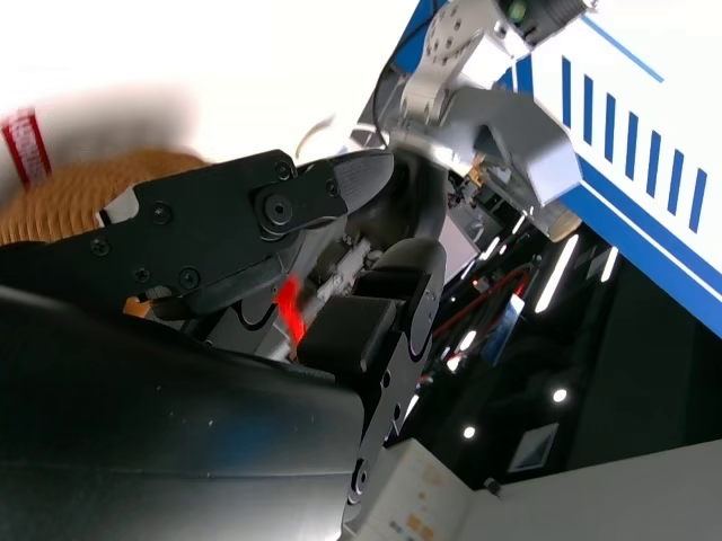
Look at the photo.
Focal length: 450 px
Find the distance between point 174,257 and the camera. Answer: Approx. 3.0 inches
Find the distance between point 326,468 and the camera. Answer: Approx. 3.1 inches
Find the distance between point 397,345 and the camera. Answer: Approx. 4.3 inches
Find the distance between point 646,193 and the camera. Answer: Approx. 41.6 inches
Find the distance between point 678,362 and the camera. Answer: Approx. 101.5 inches
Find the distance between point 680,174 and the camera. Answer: Approx. 39.1 inches
